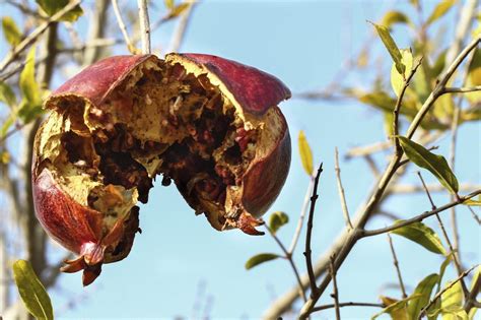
Jaw opening for the yellow leaf at column 305, row 153?
5 mm.

Judging by the image, how wide do you think the thin twig at column 311, row 232 is?
2 mm.

How far does the split pomegranate fruit at column 150, row 141 extend at its longest?
Options: 159 mm | 103 mm | 377 mm | 245 mm
103 mm

